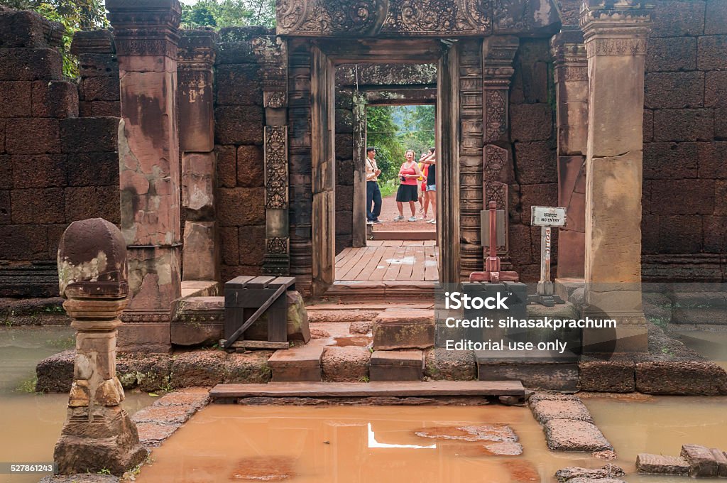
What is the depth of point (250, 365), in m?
6.672
